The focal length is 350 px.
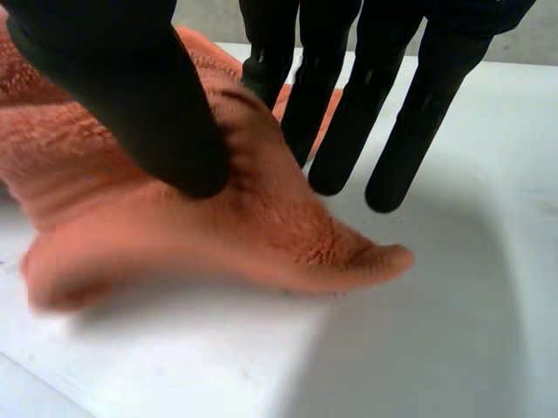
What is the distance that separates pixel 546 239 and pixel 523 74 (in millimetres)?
343

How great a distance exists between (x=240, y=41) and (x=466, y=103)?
43.6cm

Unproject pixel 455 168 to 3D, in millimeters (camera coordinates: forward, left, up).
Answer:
(190, -100, 21)

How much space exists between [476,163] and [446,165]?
0.061 ft

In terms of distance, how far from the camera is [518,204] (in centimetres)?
16.0

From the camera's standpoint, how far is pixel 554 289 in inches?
4.86

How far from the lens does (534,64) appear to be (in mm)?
436

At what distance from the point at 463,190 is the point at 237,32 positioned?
545 millimetres

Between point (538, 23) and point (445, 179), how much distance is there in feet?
1.278

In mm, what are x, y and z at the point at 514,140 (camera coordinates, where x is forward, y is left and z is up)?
(221, -155, 43)

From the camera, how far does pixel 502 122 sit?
0.249 m

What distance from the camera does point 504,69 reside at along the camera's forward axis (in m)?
0.412

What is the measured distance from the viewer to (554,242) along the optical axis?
138 mm

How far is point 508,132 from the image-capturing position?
0.758ft

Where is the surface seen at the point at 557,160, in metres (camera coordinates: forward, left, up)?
(0.196, -0.162, 0.026)

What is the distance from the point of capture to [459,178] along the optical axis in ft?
0.592

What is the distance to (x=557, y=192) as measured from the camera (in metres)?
0.167
